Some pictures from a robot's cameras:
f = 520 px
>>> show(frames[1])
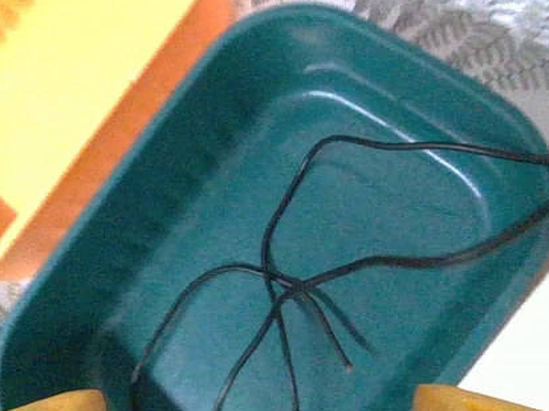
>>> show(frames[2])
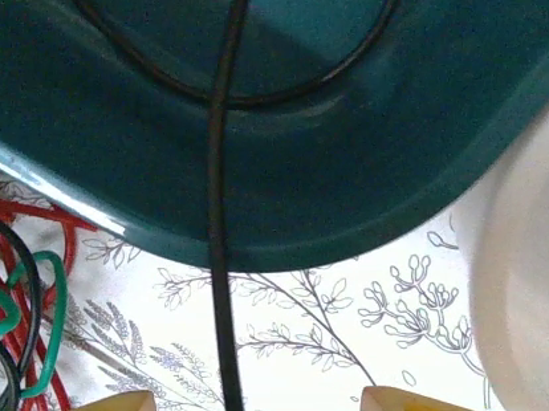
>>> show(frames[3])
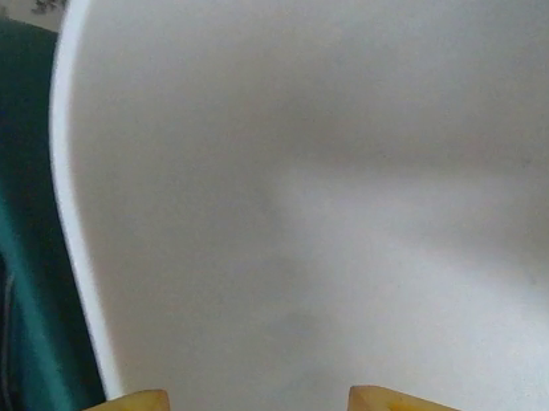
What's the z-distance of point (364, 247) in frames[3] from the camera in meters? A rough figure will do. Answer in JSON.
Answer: {"estimate_m": 0.13}
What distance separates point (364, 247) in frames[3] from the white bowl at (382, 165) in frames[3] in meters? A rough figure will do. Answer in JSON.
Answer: {"estimate_m": 0.02}
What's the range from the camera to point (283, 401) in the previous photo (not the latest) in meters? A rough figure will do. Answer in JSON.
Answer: {"estimate_m": 0.18}
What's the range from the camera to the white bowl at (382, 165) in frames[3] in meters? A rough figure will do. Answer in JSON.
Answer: {"estimate_m": 0.13}
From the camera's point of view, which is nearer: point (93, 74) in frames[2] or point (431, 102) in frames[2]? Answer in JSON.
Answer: {"estimate": "point (431, 102) in frames[2]"}
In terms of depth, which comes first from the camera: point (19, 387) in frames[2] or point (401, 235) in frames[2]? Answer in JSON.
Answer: {"estimate": "point (401, 235) in frames[2]"}
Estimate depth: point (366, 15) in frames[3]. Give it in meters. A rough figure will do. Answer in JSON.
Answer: {"estimate_m": 0.13}
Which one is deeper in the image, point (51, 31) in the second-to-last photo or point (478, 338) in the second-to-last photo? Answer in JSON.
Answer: {"estimate": "point (51, 31) in the second-to-last photo"}
